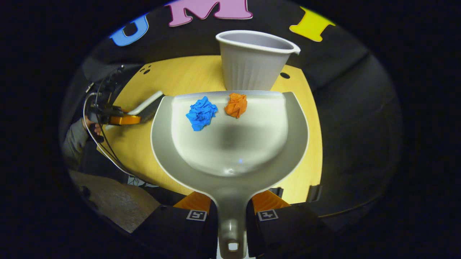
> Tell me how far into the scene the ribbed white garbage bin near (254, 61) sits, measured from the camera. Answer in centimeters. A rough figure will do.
It's 19 cm away.
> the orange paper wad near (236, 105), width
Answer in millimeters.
About 30 mm across.
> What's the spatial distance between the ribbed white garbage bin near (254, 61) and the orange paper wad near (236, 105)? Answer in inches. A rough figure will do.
Somewhere around 5 in.
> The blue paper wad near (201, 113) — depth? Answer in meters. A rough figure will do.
Its depth is about 0.17 m.
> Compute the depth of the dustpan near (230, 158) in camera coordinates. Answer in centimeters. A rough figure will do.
That's 15 cm.
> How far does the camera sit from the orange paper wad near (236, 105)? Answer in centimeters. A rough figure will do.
16 cm.
